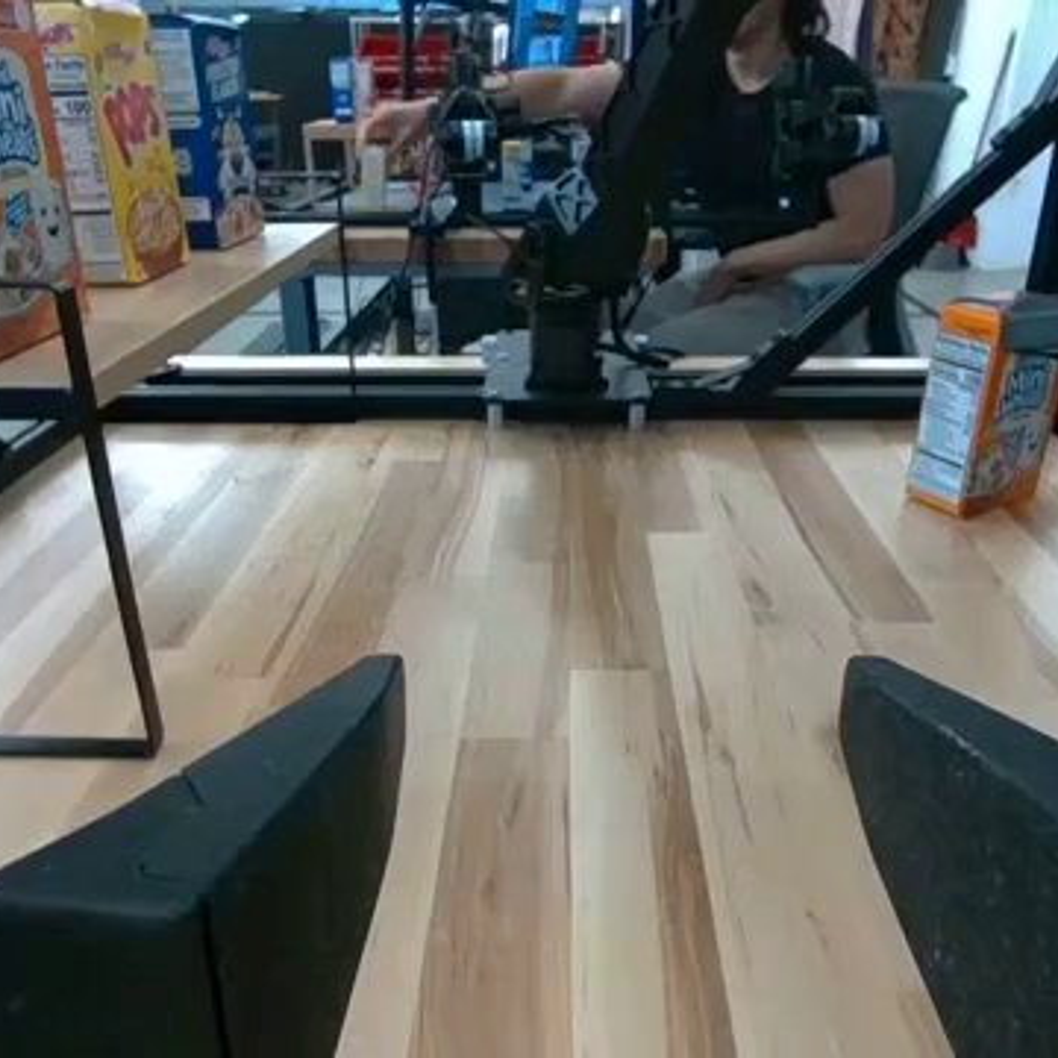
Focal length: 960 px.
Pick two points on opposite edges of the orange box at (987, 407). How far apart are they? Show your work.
True size: about 8.0 cm
Endpoints: (925, 392), (1051, 423)
Size in the image = sqrt((1051 - 925)^2 + (423 - 392)^2) = 130 px
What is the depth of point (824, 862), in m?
0.318
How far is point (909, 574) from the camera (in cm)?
50.7
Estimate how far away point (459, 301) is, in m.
1.853
